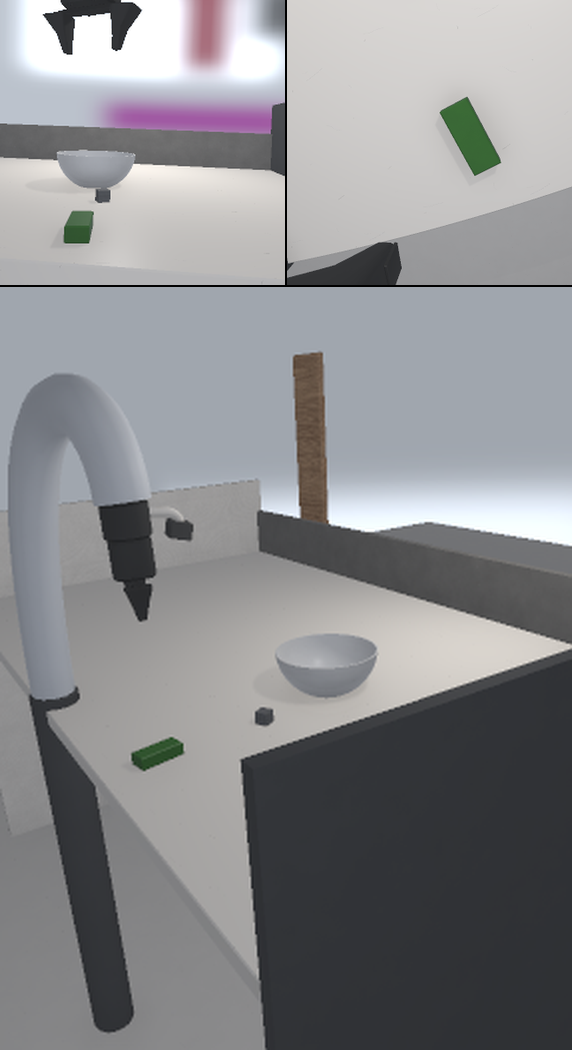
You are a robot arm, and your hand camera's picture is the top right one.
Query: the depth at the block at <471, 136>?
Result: It's about 31.8 cm away.
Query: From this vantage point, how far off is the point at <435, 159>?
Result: Roughly 35.0 cm from the viewpoint.
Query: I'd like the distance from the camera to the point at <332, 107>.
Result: It's 35.4 cm away.
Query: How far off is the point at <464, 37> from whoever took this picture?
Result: About 31.8 cm from the camera.
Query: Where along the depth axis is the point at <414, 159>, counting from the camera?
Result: It's 35.4 cm away.
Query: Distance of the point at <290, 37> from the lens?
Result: Its depth is about 34.4 cm.
